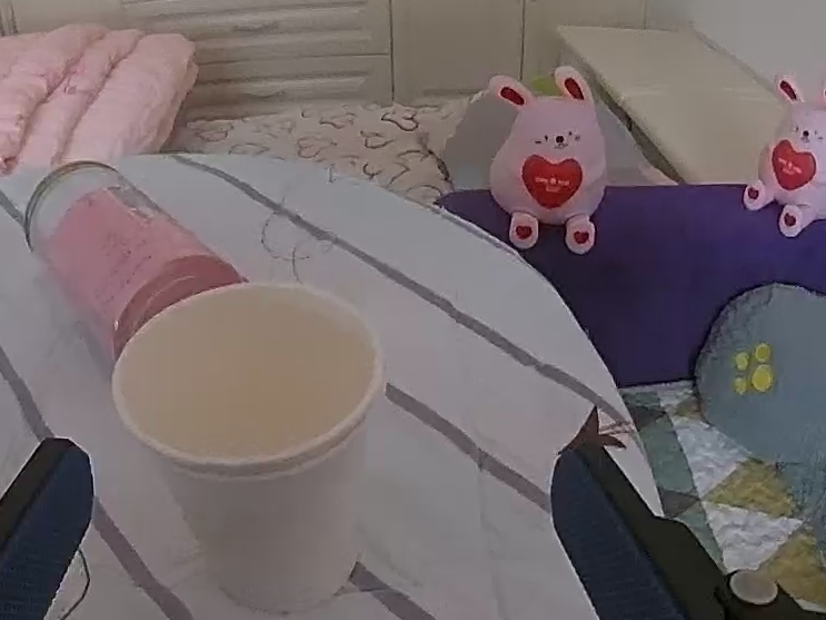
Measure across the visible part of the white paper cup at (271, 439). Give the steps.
Actual size ≈ 6.1 cm
Edges: (173, 495), (383, 376)
Size in pixels = √((383 − 173)² + (495 − 376)²) = 241 px
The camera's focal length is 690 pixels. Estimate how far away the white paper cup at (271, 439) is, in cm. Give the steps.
Depth = focal length × actual size / size in pixels = 690 × 6.1 / 241 = 17.5 cm
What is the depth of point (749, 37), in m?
1.251
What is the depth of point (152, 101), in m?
1.279
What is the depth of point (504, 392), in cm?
28.2
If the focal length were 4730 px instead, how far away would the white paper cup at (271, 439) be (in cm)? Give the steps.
Depth = focal length × actual size / size in pixels = 4730 × 6.1 / 241 = 119.7 cm
